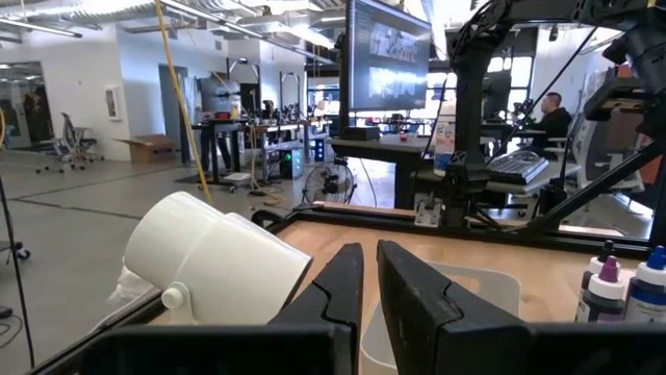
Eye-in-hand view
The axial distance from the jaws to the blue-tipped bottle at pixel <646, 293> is 21.3 centimeters.
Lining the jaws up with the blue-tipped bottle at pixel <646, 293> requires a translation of 33.2 centimeters to the right and 17.6 centimeters down.
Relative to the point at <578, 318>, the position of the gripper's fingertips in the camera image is higher.
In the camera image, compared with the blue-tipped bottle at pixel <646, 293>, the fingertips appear higher.
